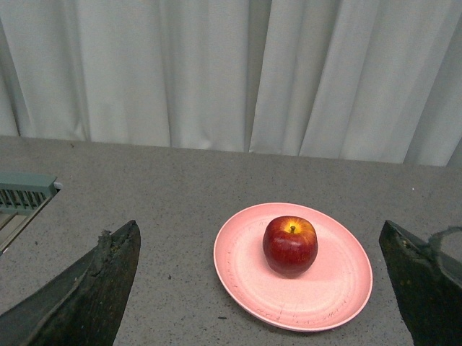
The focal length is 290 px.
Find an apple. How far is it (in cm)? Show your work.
Location: (291, 246)
Edge pixels: (290, 215), (290, 275)
Apparent span = 275 - 215 = 60 px
Physical span ≈ 8.3 cm
Depth = focal length * physical span / apparent span = 290 * 8.3 / 60 = 40.1 cm
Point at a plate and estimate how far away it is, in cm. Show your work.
Location: (339, 289)
Edge pixels: (219, 230), (366, 303)
Apparent span = sqrt((366 - 219)^2 + (303 - 230)^2) = 164 px
Physical span ≈ 22.3 cm
Depth = focal length * physical span / apparent span = 290 * 22.3 / 164 = 39.4 cm
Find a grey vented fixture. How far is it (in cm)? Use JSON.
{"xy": [21, 194], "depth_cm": 60.4}
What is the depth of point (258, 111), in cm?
66.1
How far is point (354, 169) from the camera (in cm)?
69.3
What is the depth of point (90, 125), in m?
0.72
